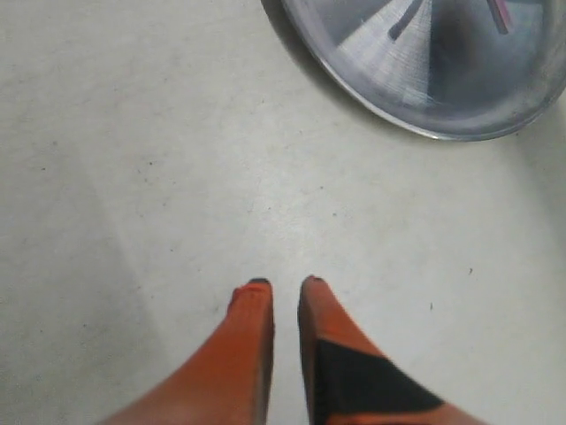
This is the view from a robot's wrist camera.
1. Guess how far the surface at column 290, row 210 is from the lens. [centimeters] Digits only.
24.7
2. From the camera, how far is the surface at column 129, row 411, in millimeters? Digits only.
61
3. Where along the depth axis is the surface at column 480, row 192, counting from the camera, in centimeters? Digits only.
29.3
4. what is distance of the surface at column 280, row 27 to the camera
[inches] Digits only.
10.2
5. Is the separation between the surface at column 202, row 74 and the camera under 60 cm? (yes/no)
yes
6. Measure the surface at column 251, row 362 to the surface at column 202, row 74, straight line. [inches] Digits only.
7.6
